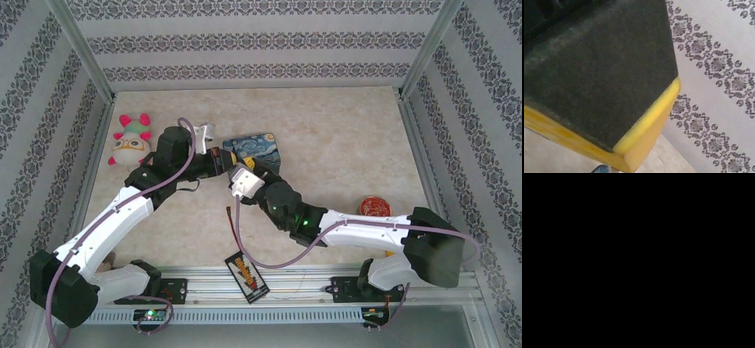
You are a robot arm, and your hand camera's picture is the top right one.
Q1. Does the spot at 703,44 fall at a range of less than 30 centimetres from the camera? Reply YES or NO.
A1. NO

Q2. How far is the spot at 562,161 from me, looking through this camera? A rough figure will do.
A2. Looking through the camera, the spot at 562,161 is about 40 centimetres away.

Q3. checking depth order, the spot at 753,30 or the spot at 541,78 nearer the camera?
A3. Between the spot at 753,30 and the spot at 541,78, the lens is nearest to the spot at 541,78.

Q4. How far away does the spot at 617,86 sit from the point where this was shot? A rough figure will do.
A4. From the lens, the spot at 617,86 is about 7 centimetres away.

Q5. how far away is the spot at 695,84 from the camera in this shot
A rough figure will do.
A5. Measured from the camera, the spot at 695,84 is 62 centimetres away.

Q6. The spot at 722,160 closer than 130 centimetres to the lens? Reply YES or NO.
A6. YES

